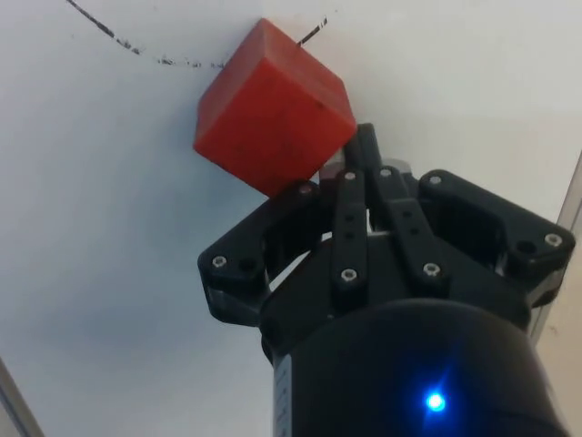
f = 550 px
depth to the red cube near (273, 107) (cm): 18.9
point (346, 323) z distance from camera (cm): 12.3
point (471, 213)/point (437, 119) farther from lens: point (437, 119)
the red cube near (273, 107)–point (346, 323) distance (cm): 9.2
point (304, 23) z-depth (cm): 24.4
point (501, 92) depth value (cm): 27.0
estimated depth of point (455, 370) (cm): 10.8
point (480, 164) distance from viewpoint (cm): 29.6
